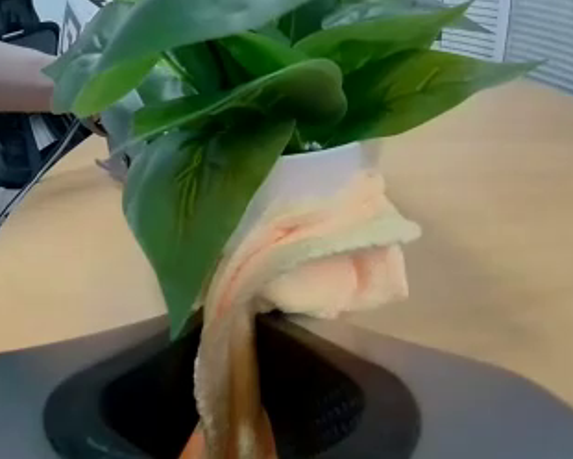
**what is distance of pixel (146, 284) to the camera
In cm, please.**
17.3 cm or so.

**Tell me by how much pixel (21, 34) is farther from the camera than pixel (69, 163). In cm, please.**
Approximately 31.5 cm.

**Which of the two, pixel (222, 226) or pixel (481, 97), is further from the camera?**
Pixel (481, 97) is further away.

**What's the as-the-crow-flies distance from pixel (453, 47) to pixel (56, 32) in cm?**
Estimated: 156.5 cm.

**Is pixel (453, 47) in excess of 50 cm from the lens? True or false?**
True.

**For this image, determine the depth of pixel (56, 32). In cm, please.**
The camera is 76.6 cm from pixel (56, 32).

